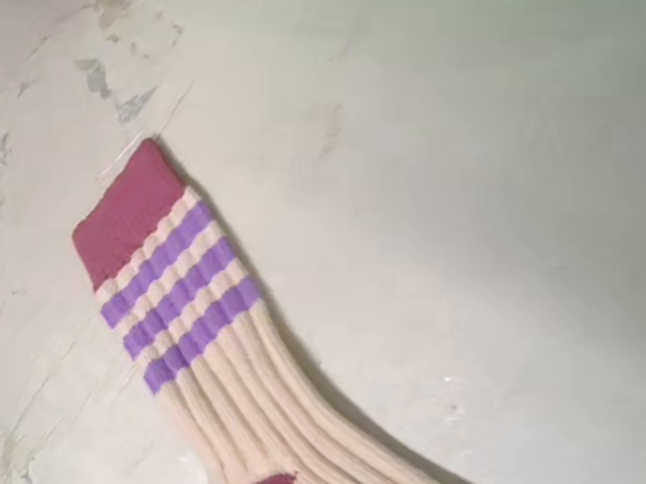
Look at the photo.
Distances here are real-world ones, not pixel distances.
Prompt: What distance separates the point at column 166, row 235 from the point at column 90, row 239?
Response: approx 55 millimeters

Prompt: nearer the camera? the point at column 612, row 273 or the point at column 158, row 140
Response: The point at column 612, row 273 is in front.

Prompt: Can you see whether the point at column 254, row 466 or the point at column 90, row 239 is farther from the camera?
Response: The point at column 90, row 239, I'd say.

